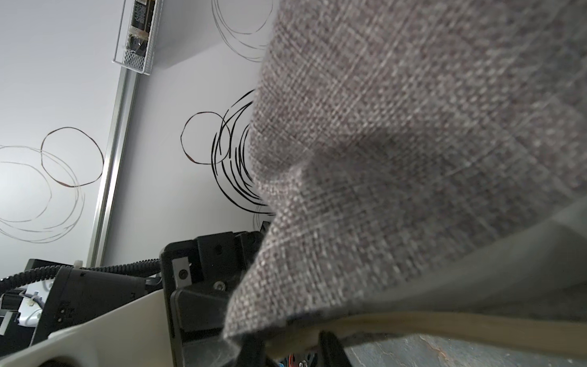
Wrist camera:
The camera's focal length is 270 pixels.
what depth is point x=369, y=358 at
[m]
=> Roughly 0.295 metres from the viewpoint.
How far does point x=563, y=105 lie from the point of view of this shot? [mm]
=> 56 millimetres, roughly.
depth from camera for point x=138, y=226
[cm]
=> That's 64.8 centimetres.
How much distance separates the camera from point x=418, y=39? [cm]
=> 6.6 centimetres or so.
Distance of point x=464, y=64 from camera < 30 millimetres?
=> no
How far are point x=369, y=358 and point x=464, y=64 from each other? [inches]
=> About 12.4 inches, straight-line.
